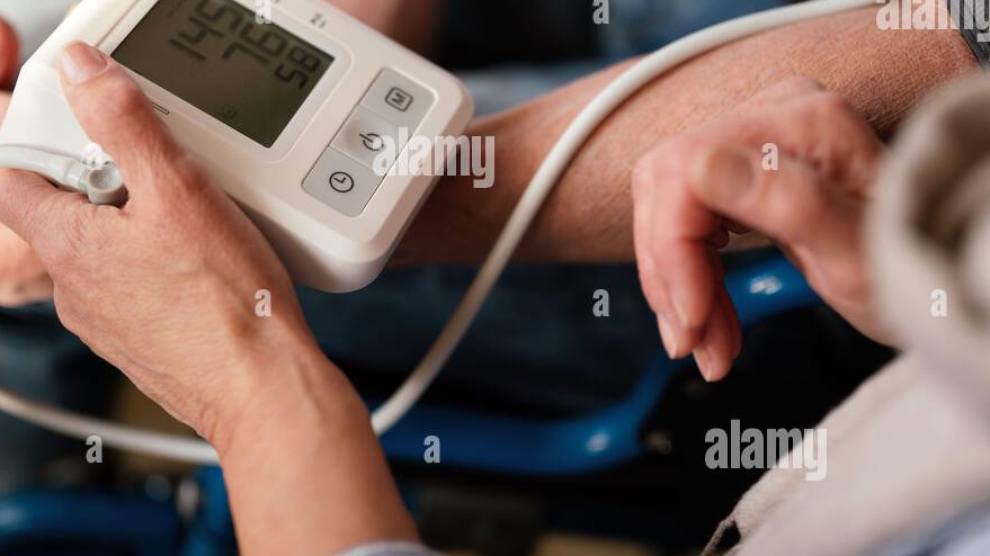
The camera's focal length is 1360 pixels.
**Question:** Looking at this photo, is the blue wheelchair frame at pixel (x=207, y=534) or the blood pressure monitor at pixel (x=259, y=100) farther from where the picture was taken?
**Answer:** the blue wheelchair frame

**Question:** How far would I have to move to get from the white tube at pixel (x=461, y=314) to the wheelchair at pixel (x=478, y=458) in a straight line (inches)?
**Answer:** Best guess: 3.8 in.

